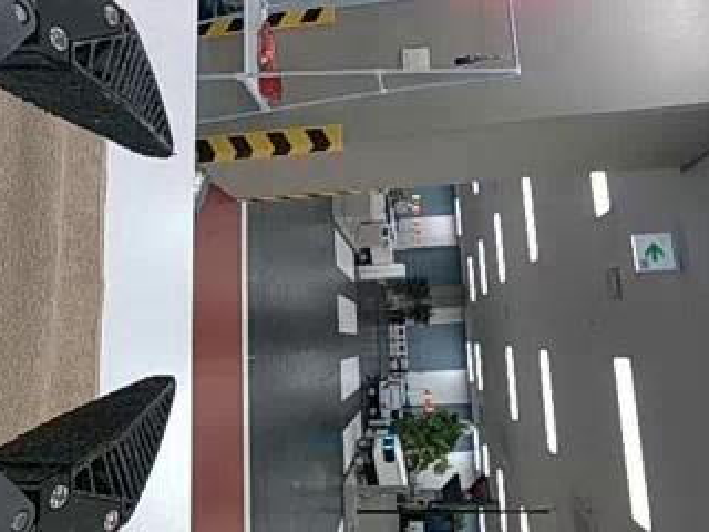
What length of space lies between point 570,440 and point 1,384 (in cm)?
597.1

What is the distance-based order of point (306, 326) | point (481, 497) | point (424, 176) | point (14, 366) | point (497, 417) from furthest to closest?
point (497, 417) > point (481, 497) > point (306, 326) > point (424, 176) > point (14, 366)

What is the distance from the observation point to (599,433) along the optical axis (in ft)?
14.60

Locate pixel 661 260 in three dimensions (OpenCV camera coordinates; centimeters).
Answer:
(183.0, -3.3, 283.0)

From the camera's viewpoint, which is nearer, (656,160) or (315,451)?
(656,160)

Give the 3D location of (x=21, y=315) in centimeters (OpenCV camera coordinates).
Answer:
(-22.9, 3.4, 32.9)

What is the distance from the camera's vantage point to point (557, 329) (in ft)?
18.66

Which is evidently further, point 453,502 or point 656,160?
point 453,502

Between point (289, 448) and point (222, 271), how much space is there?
2004mm

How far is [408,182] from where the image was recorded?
2846 mm

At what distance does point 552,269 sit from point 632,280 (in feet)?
7.02

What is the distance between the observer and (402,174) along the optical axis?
270.1 cm

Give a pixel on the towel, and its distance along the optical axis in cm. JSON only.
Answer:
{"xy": [32, 267], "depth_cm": 34.0}

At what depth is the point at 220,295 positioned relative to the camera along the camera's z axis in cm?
287.2

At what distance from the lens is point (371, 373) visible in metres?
10.12

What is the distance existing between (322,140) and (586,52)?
49.35 inches

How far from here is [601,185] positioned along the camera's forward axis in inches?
156.48

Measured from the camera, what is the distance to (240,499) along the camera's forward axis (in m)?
2.99
